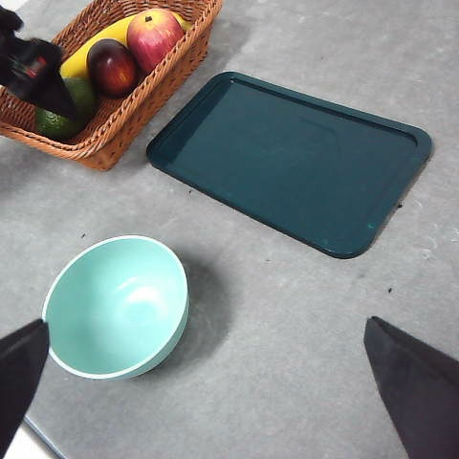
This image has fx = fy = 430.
Is my end effector aligned on the basket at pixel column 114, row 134 inside 4 cm? Answer yes or no.
No.
So if I just push forward from here, do I pass within 4 cm of the dark green tray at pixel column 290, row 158? Answer yes or no.
No.
For alignment with the avocado, what lateral step should the arm take?
Left 17.1 cm.
How far does the hand have to reach forward to get level with the basket?
Around 35.3 cm.
How far ahead along the tool axis is the avocado from the TCP?
Around 40.5 cm.
